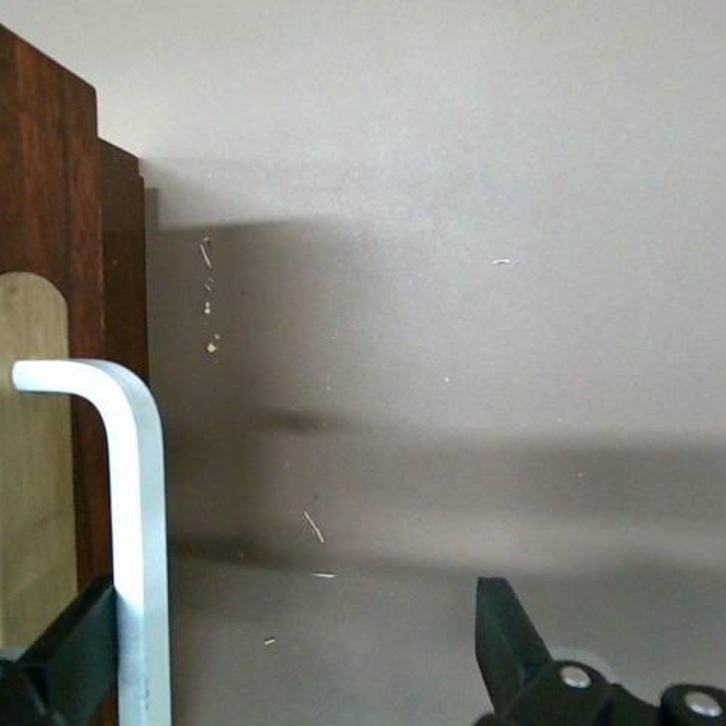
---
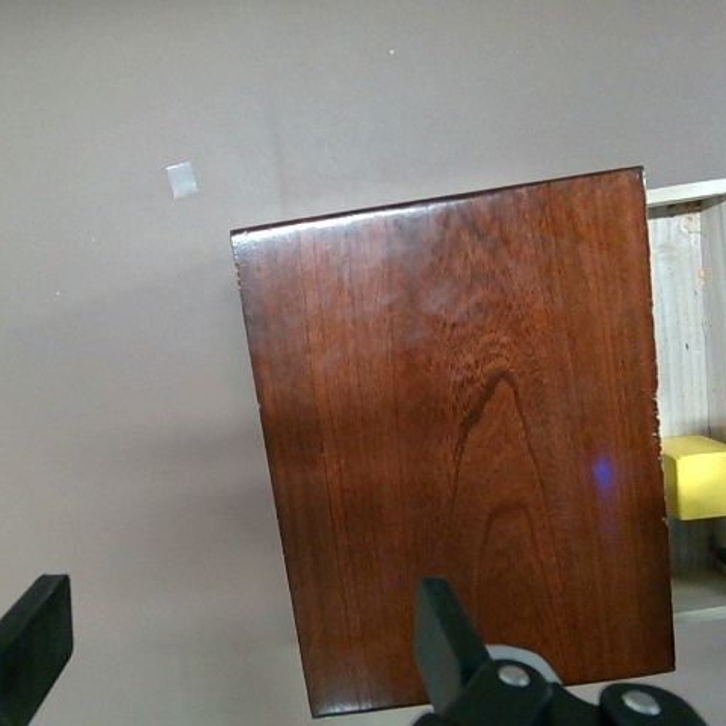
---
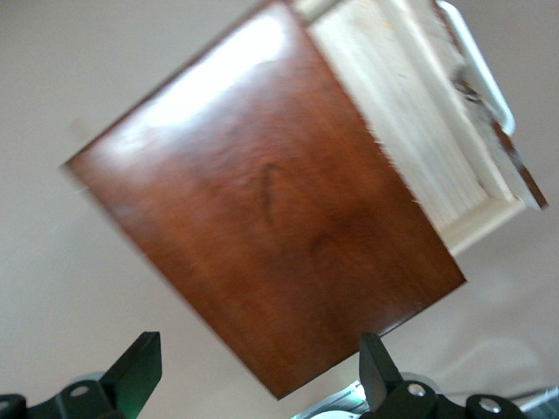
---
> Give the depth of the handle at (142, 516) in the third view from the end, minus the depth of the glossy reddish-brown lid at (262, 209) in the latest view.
-196mm
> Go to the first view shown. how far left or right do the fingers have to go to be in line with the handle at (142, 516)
left 36mm
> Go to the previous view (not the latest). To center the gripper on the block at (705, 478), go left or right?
right
